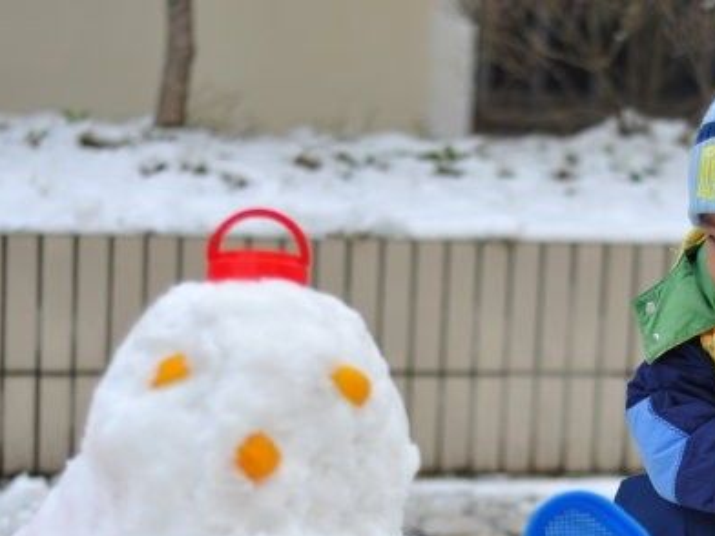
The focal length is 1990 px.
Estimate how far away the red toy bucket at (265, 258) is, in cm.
240.6
